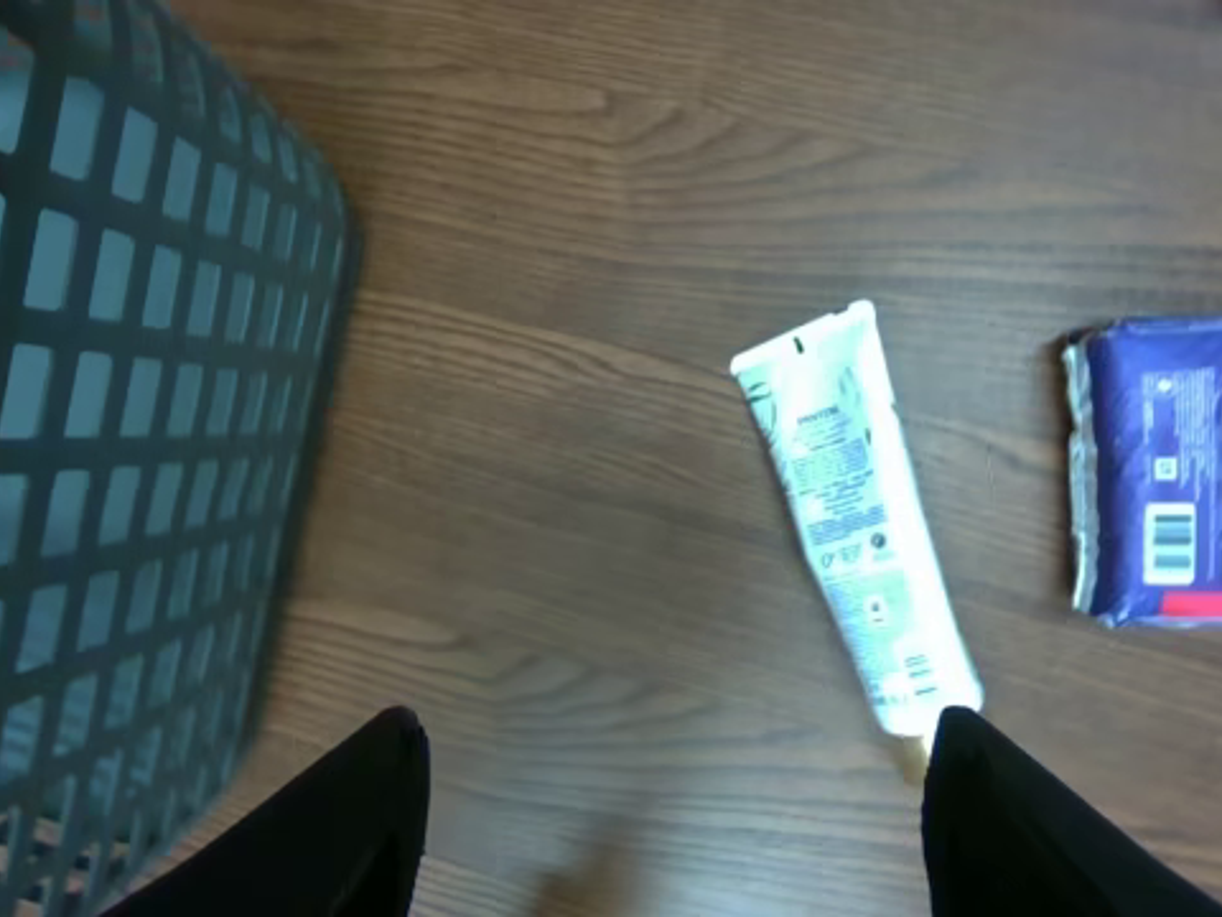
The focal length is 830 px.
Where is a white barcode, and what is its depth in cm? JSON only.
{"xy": [1172, 518], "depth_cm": 33.5}
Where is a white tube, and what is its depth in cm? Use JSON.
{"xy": [815, 380], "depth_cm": 38.1}
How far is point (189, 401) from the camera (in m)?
0.293
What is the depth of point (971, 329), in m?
0.397
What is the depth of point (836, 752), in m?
0.410
